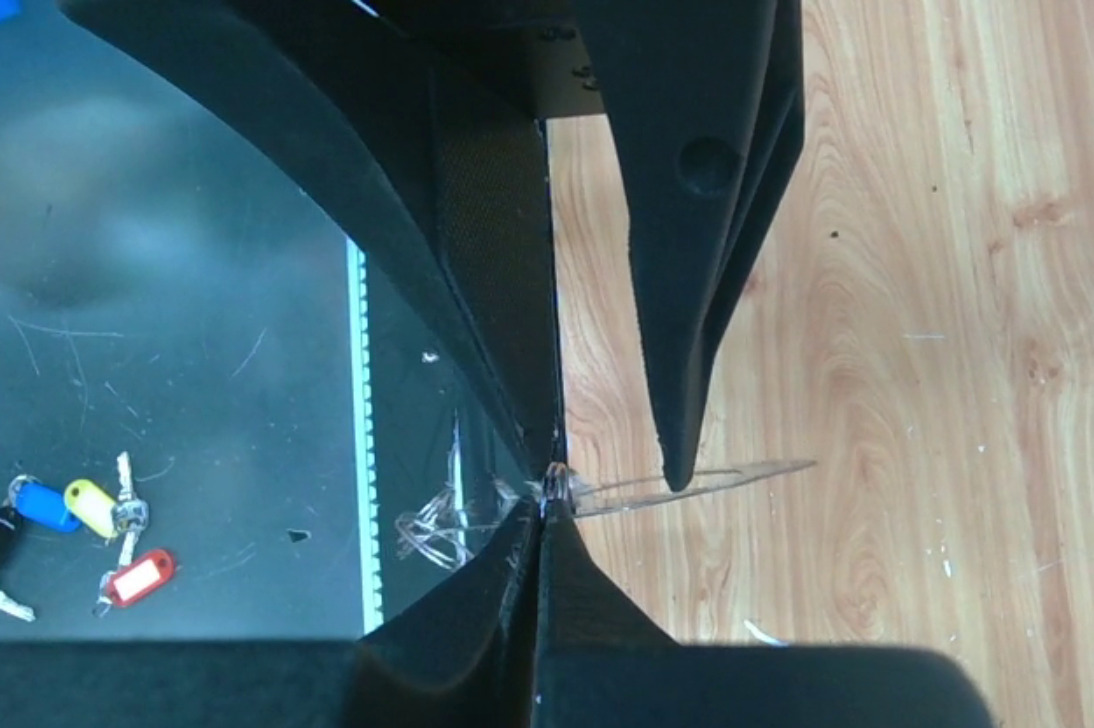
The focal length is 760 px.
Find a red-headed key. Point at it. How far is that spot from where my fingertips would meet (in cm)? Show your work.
Where the fingertips would meet: at (542, 514), depth ≈ 14.9 cm
Red-headed key: at (144, 576), depth ≈ 48.3 cm
Ahead = object depth - fingertip depth = 48.3 - 14.9 = 33.4 cm
Right of the fingertips ≈ -27.1 cm
Down from the fingertips ≈ 8.5 cm
Straight-line distance = sqrt(ahead^2 + right^2 + down^2) = sqrt(33.4^2 + (-27.1)^2 + 8.5^2) = 43.8 cm
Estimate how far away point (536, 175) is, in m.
0.157
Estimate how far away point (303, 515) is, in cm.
47.5
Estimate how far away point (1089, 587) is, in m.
0.409
